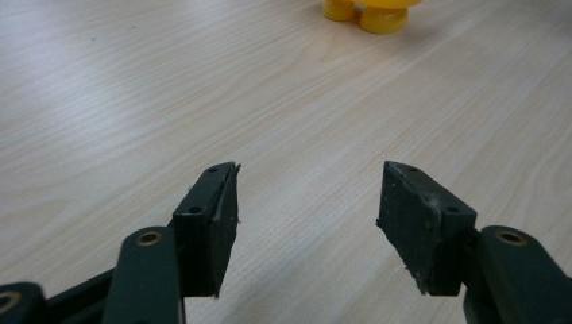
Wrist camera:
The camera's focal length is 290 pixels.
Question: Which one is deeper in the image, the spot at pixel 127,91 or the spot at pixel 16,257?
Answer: the spot at pixel 127,91

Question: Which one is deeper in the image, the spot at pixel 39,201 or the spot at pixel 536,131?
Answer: the spot at pixel 536,131

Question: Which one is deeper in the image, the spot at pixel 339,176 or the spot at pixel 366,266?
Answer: the spot at pixel 339,176

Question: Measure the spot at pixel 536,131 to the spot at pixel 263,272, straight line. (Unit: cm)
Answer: 21.1cm

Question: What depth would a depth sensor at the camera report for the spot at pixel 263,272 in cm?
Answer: 13.0cm

